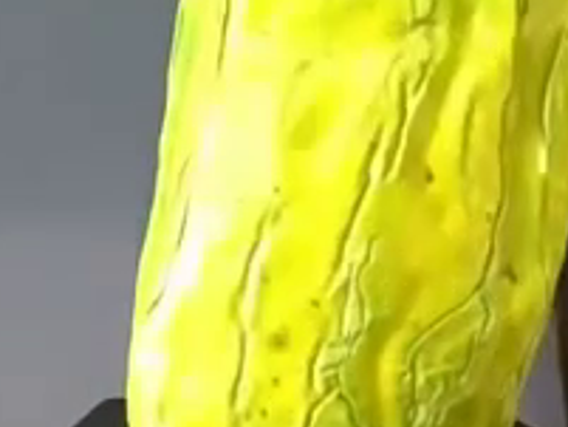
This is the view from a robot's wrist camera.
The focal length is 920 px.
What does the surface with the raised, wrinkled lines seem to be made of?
It seems to be made of a glossy plastic or rubbery material, or possibly a natural vegetable skin.
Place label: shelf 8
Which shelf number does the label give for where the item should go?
The label says the item should go on shelf 8.
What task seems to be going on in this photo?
Possibly holding or picking something up
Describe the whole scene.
A bright yellow-green object with wrinkled ridges and small dark specks fills most of the view. Its left side has shiny, washed-out highlights. Behind it is a plain grey background, with dark shapes at the lower edges.
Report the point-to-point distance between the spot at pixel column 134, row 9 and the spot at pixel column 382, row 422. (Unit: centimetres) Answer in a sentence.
I'd say 10.4 centimeters.
